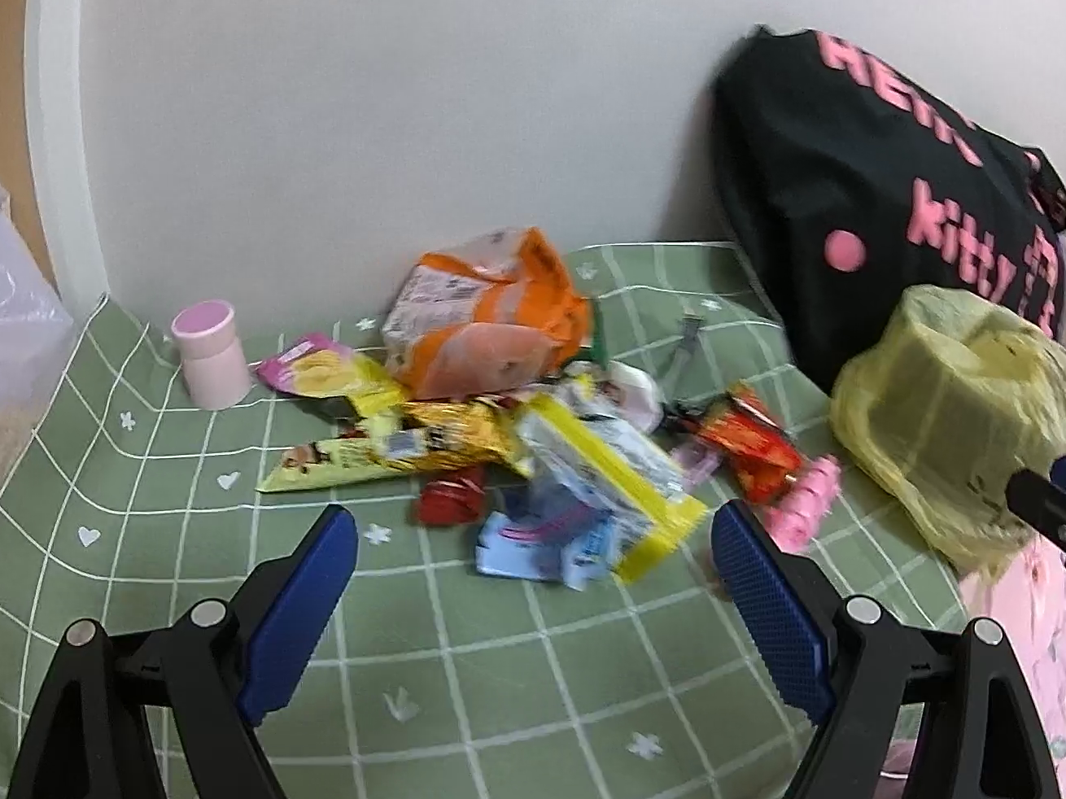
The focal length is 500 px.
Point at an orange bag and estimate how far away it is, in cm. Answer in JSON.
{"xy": [485, 315], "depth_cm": 29.7}
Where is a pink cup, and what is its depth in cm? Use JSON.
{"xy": [213, 363], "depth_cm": 27.4}
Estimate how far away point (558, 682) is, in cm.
20.1
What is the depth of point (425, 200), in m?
0.348
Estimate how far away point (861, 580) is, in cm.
25.8
